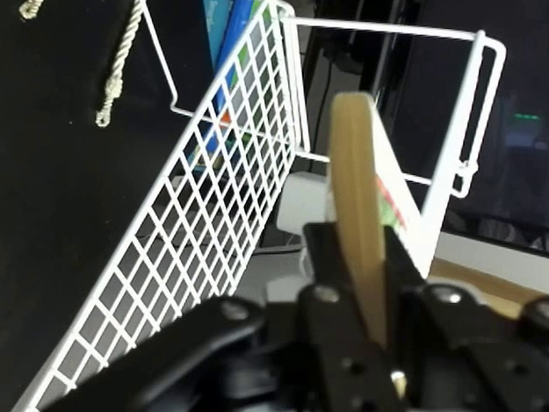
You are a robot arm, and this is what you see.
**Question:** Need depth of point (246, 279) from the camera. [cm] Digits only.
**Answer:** 130.6

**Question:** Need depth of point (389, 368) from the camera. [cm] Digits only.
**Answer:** 9.9

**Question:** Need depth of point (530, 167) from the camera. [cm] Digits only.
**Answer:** 119.6

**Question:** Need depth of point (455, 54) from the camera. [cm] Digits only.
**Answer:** 123.6

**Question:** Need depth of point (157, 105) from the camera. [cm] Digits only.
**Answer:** 83.6

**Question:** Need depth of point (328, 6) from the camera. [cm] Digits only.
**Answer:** 124.2

